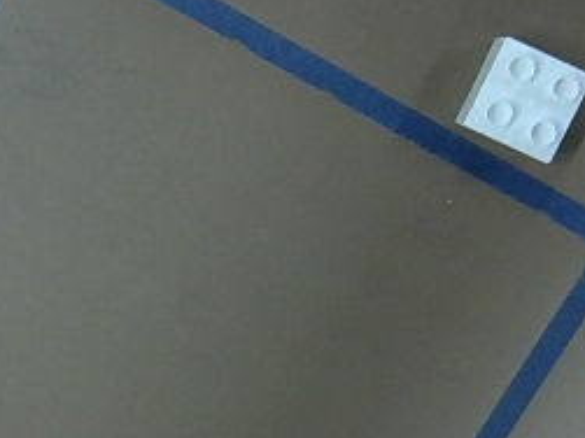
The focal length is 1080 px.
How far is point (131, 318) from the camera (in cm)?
39.8
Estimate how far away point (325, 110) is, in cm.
38.0
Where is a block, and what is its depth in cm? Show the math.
Pixel: (525, 99)
Edge pixels: (477, 75), (569, 121)
Apparent span = sqrt((569 - 477)^2 + (121 - 75)^2) = 103 px
True span ≈ 3.4 cm
Depth = focal length * true span / apparent span = 1080 * 3.4 / 103 = 35.7 cm
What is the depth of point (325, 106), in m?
0.380
